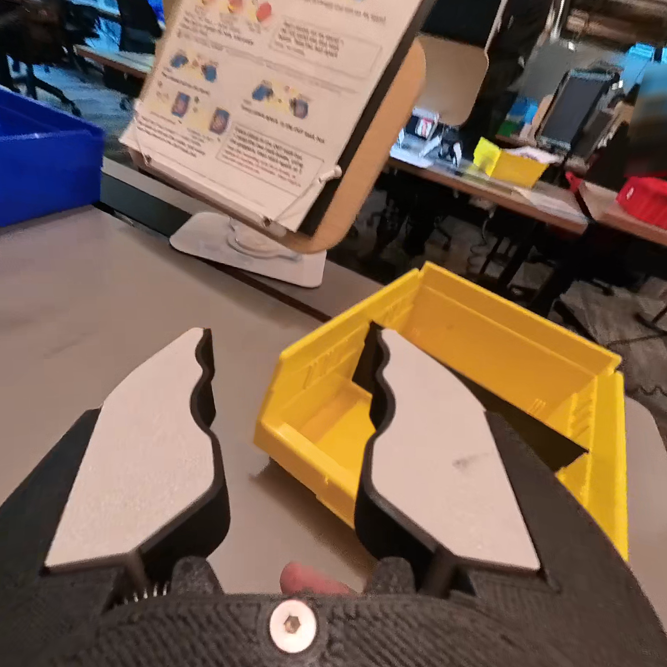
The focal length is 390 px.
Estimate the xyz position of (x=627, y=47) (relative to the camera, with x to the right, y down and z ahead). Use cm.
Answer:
(359.0, -353.9, 549.3)

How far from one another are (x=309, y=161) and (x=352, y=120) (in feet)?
0.192

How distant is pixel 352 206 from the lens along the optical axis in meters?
0.425

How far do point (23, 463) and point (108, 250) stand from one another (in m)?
0.322

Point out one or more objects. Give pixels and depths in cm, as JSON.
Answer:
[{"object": "empty yellow bin", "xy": [481, 328], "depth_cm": 46.0}, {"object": "grey table", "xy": [5, 343], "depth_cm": 31.1}, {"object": "stand", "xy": [271, 78], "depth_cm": 44.8}]

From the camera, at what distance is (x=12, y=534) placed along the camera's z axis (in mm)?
57

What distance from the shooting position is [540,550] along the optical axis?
0.065 m

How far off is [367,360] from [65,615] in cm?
34.5

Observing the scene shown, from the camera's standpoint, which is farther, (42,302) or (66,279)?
(66,279)

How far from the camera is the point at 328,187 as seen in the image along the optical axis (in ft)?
1.406

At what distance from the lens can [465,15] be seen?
1.329 m

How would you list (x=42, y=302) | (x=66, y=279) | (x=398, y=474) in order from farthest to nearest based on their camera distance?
(x=66, y=279) > (x=42, y=302) > (x=398, y=474)

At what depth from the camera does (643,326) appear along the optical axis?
3.042 meters

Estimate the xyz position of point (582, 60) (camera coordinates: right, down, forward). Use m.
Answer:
(2.971, -3.307, 5.314)

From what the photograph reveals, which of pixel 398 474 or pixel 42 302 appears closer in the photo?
pixel 398 474

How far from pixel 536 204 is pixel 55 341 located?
1.610 m

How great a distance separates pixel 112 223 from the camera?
1.759 ft

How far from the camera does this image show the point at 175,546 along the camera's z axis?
2.44 inches
